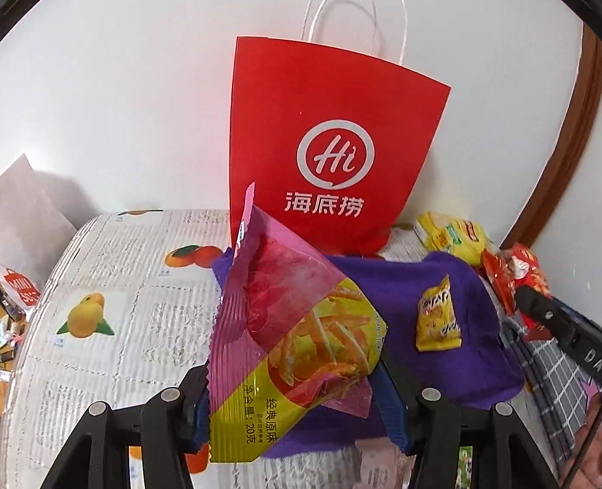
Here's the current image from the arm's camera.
Check whether the distance from the camera to the spot at column 202, row 57 exceeds 480 millimeters.
No.

Can you estimate how far the spot at column 311, row 271 is from the spot at column 192, row 406 in millimetres?
64

How far is the spot at column 148, row 220 from where the picture was taken in millimetres?
381

Camera distance of the spot at column 207, row 213 in millimetres?
419

Please report the distance between the lens and the spot at column 182, row 424. [millimetres]
59

Depth to the spot at column 311, row 271, please. [millimetres]
100

distance camera the spot at column 409, row 245
[millimetres]
444

What depth would a depth sensor at the camera report for the spot at column 192, row 406 in millimetres?
64

